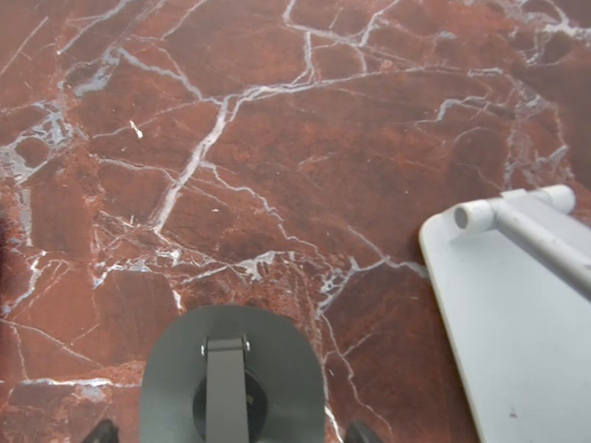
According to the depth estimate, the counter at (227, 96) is 19.2 cm from the camera.
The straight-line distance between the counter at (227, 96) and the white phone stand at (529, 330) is 17.7 cm.
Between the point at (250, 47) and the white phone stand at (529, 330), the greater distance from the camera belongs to the point at (250, 47).
